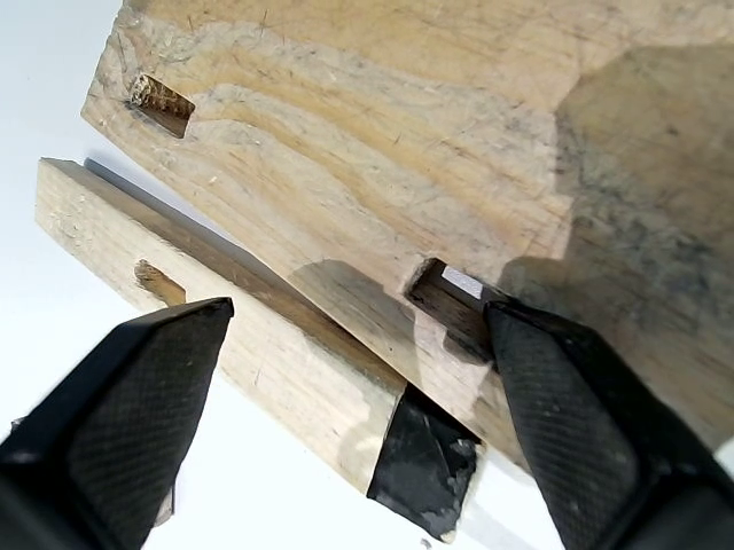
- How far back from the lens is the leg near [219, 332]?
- 9.3 centimetres
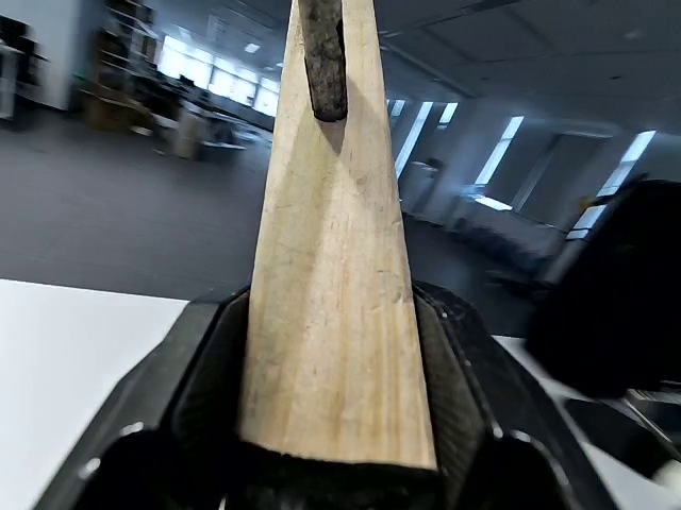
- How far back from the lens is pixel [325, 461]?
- 6.2 centimetres
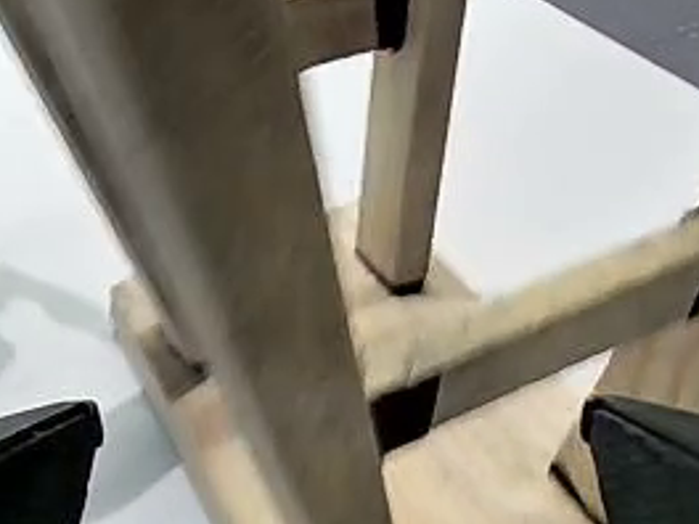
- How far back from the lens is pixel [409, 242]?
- 30.9 centimetres
